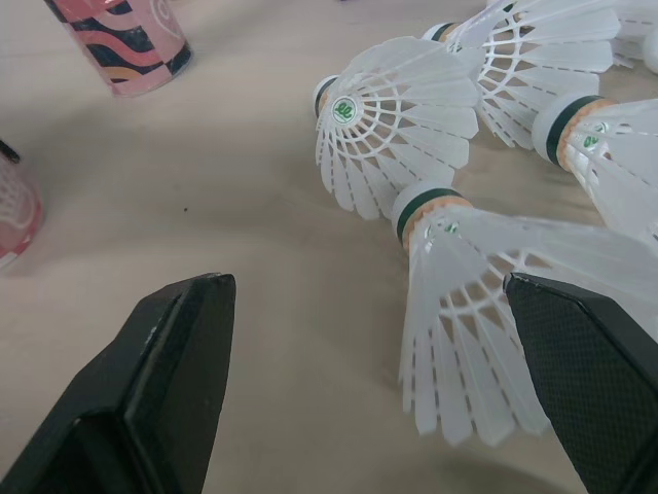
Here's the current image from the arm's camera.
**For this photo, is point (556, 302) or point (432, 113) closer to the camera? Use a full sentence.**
Between point (556, 302) and point (432, 113), the lens is nearest to point (556, 302).

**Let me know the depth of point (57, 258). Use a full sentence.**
The distance from the camera to point (57, 258) is 7.5 inches.

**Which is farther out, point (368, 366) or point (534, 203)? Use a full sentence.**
Between point (534, 203) and point (368, 366), the one that lies farther from the camera is point (534, 203).

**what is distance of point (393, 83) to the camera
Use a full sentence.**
The distance from the camera to point (393, 83) comes out to 6.0 inches.

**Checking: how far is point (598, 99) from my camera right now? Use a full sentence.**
In this image, the depth of point (598, 99) is roughly 5.4 inches.

